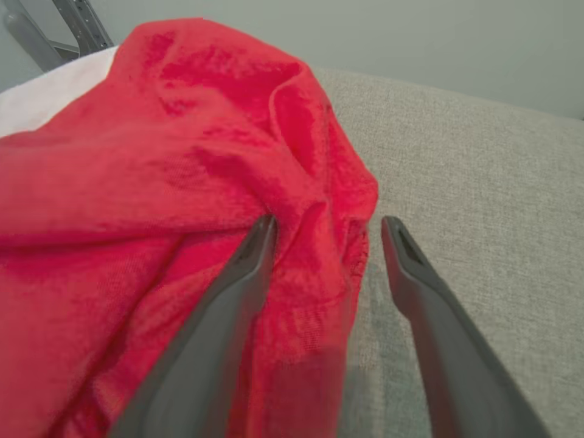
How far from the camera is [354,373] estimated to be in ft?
0.380

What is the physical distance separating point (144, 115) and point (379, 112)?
5.38 inches

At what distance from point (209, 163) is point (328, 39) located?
478 mm

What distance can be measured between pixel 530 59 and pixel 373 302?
48.2 centimetres

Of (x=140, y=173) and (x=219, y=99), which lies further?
(x=219, y=99)

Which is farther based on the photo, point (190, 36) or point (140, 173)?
point (190, 36)

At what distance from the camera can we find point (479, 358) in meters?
0.058

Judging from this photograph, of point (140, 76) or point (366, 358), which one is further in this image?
point (140, 76)

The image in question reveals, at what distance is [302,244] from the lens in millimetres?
110

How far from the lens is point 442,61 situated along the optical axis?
437 mm

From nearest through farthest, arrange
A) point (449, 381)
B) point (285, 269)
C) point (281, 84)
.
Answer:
point (449, 381)
point (285, 269)
point (281, 84)

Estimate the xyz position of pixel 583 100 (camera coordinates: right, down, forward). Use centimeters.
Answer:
(44.5, -18.2, 39.1)

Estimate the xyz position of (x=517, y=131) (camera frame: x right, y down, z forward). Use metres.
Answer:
(0.144, -0.056, 0.173)

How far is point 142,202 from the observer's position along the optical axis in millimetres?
112

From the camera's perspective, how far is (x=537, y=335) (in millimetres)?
113

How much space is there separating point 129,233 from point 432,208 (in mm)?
136

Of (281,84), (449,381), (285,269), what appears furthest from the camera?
(281,84)

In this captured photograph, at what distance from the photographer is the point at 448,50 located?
421mm

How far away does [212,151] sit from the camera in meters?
0.116

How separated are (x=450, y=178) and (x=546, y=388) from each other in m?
0.103

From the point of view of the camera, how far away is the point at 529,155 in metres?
0.160

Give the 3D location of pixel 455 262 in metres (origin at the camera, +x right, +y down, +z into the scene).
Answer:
(0.076, 0.020, 0.132)

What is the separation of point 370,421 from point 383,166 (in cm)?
12.1
